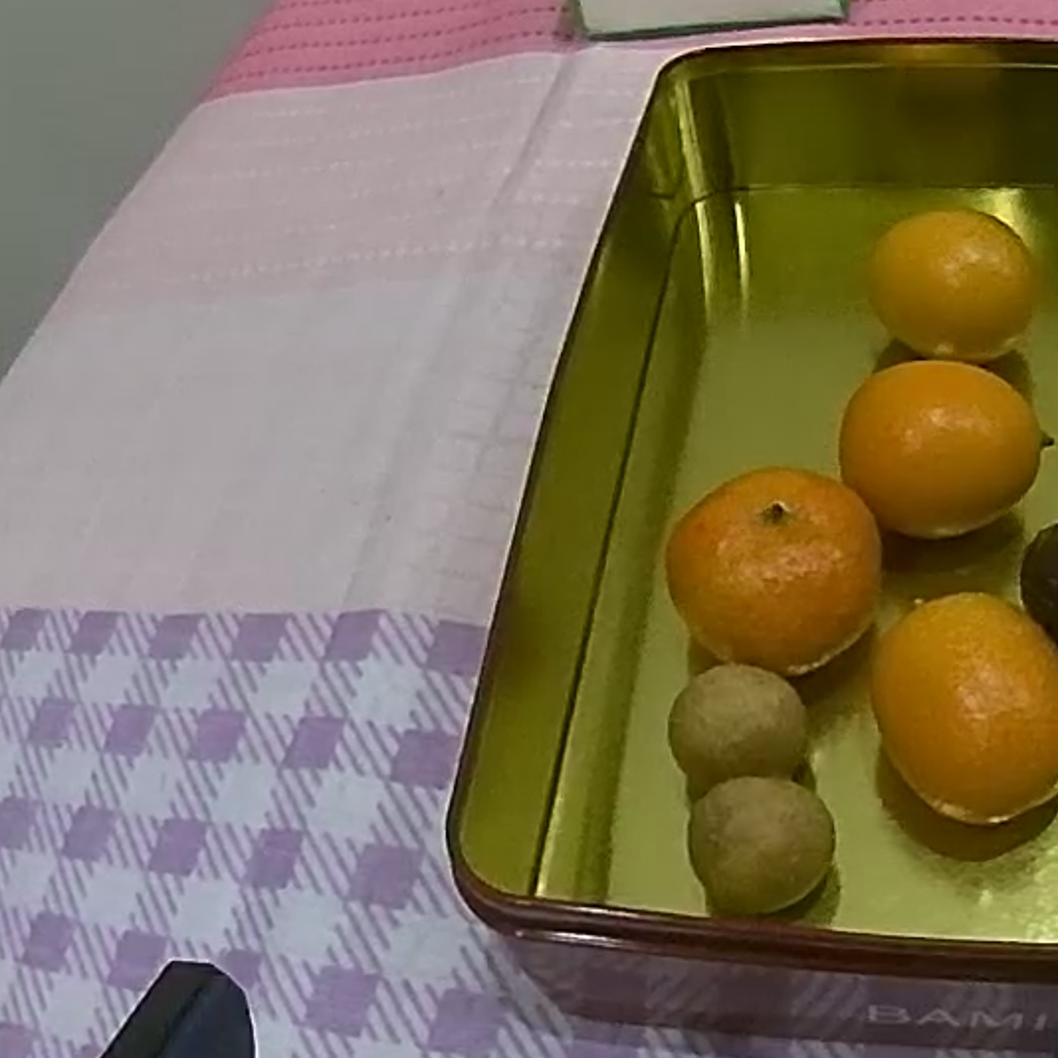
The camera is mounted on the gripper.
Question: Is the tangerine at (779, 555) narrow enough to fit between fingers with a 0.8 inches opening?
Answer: No

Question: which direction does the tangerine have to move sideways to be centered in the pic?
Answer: Left

